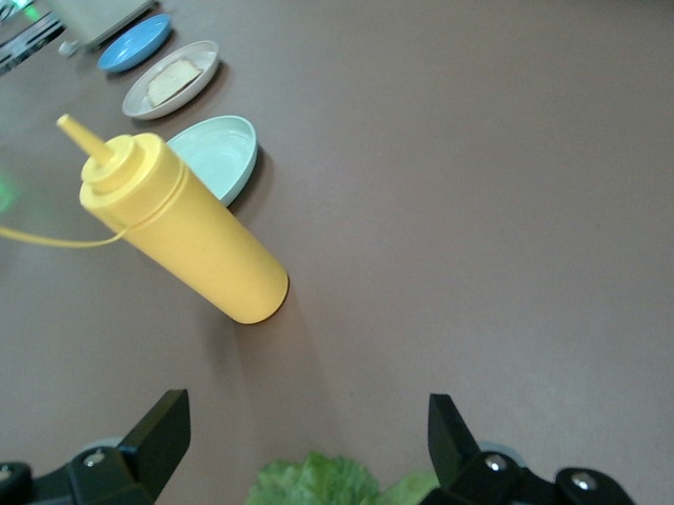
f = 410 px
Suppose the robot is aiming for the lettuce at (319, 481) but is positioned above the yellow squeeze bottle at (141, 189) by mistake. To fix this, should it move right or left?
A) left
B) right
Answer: B)
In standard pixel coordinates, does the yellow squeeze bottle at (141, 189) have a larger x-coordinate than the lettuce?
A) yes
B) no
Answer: B)
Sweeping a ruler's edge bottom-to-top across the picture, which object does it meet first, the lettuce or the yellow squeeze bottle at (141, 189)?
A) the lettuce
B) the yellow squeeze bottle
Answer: A)
